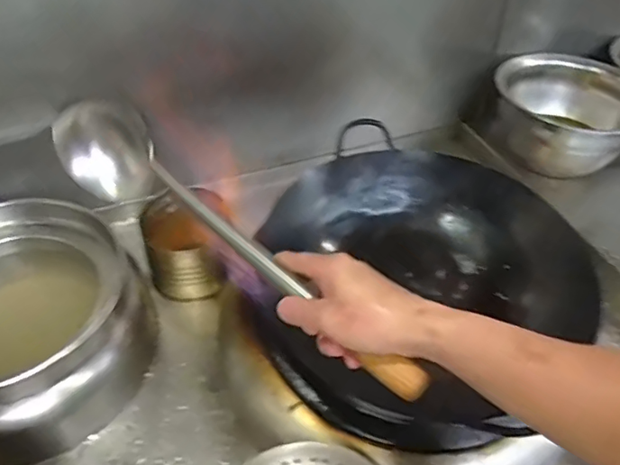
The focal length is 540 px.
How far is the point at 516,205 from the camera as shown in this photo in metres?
0.809

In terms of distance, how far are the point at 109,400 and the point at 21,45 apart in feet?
2.302

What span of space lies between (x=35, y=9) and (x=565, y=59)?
1065 millimetres

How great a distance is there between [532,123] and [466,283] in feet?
1.273

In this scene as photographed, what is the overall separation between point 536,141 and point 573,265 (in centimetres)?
29.5

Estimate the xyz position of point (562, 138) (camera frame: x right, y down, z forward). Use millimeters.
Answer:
(458, -171, 974)

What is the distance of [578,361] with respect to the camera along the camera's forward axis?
0.369 metres

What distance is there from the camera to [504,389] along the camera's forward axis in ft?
1.251

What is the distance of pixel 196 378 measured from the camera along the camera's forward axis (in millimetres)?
825

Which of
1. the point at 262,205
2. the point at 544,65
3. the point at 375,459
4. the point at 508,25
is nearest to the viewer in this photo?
the point at 375,459

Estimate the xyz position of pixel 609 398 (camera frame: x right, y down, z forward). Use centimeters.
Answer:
(19.7, 10.9, 35.3)

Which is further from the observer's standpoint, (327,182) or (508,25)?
(508,25)

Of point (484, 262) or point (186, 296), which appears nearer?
point (484, 262)

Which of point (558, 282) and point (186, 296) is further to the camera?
point (186, 296)

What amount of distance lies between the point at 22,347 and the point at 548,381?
0.756 metres

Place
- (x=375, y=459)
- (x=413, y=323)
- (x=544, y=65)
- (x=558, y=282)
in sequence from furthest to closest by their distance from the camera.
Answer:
(x=544, y=65)
(x=558, y=282)
(x=375, y=459)
(x=413, y=323)

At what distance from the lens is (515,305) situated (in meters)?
0.784

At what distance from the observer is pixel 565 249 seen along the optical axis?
0.806 m

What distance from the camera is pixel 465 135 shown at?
1.162 metres

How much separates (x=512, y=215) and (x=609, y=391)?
0.479 meters

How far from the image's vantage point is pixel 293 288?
49.3 centimetres

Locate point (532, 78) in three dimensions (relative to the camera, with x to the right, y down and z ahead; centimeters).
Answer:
(47.2, -32.6, 114.0)

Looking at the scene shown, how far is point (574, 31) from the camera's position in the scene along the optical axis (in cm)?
126.1
